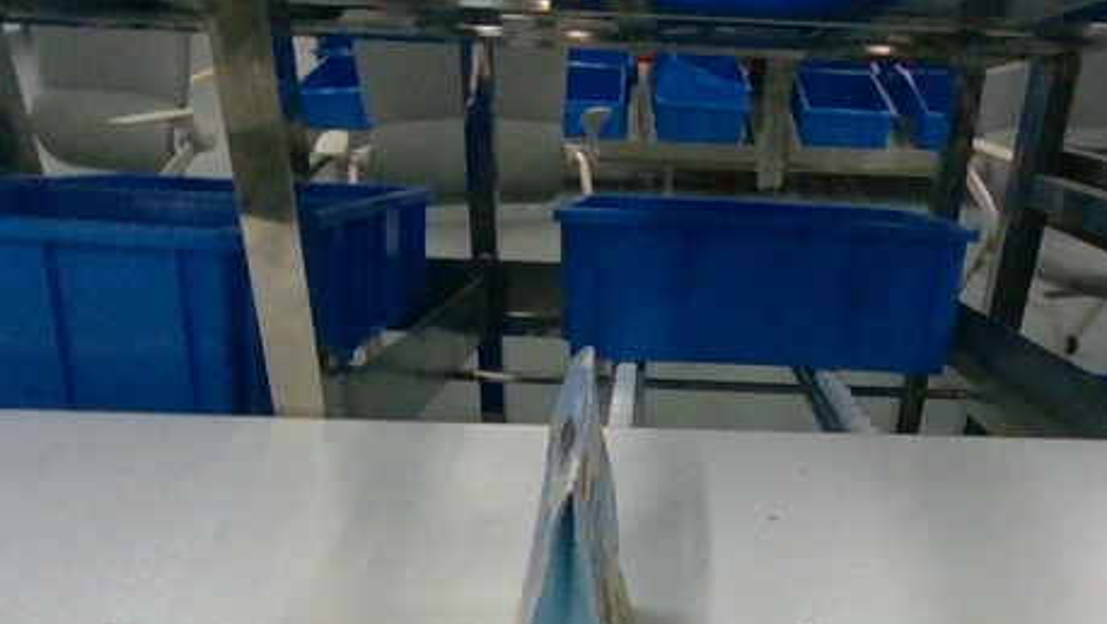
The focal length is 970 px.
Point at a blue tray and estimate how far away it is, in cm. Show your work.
Location: (670, 279)
Endpoints: (563, 274), (954, 293)
Size in pixels = √((954 - 563)² + (293 - 274)²) = 391 px
Real size ≈ 42.4 cm
Depth = focal length · real size / size in pixels = 970 · 42.4 / 391 = 105.2 cm
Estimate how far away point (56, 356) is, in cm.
74.1
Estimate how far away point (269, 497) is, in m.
0.61
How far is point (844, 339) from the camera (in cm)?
106.9
